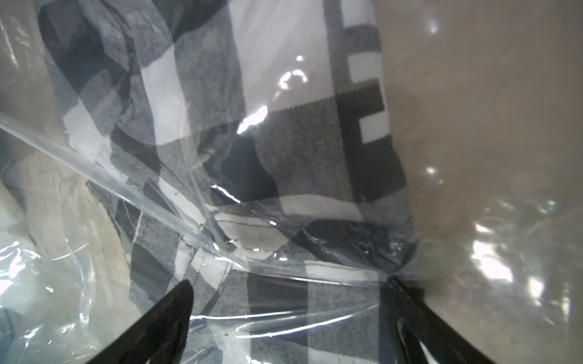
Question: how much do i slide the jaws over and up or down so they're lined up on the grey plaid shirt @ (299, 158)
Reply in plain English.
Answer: Centering the claw on the grey plaid shirt @ (299, 158) means moving it 0.2 inches to the right and 2.3 inches up.

